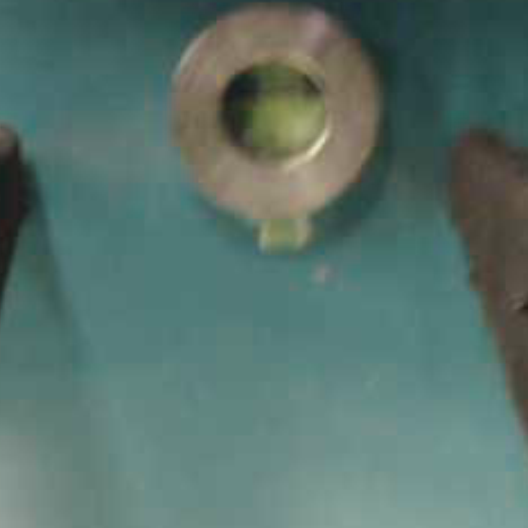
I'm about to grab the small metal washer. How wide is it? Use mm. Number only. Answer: 23
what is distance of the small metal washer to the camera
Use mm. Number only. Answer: 161
